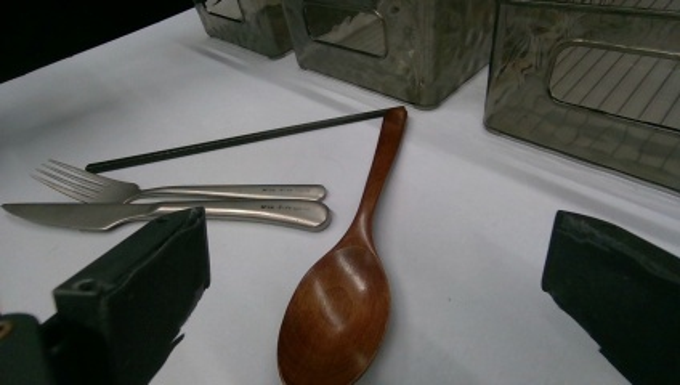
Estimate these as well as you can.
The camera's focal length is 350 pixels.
From the camera's viewpoint, the farther of the fork at pixel 161,191 and the wooden spoon at pixel 345,289 is the fork.
Seen from the camera, point 574,106 lies at a depth of 6.7 inches.
Comparing how far point 111,199 and point 467,328 are from the camera, the farther is point 111,199.
